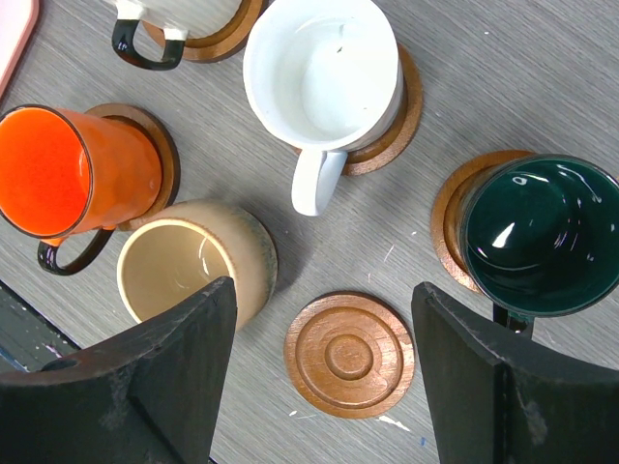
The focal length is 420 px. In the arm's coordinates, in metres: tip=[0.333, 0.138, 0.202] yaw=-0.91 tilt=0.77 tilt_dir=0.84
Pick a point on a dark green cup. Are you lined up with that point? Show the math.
Dark green cup: at (545, 237)
Spot straight below the gripper: (367, 232)
Offset right in the image ≈ 0.128 m
Offset up in the image ≈ 0.000 m
Image right, in the arm's axes = (cos(yaw), sin(yaw)) = (cos(-0.91), sin(-0.91)) = (0.614, -0.790)
Image up, in the arm's axes = (-sin(yaw), cos(yaw)) = (0.790, 0.614)
Move = offset right · image right + offset up · image up = 0.128 · (0.614, -0.790) + 0.000 · (0.790, 0.614) = (0.079, -0.101) m
Goal = tip + move = (0.333, 0.138) + (0.079, -0.101) = (0.412, 0.037) m
Length of the move = √(0.079² + (-0.101)²) = 0.128 m
Lined up (within 0.02 m)? 0.128 ≥ 0.02, so no
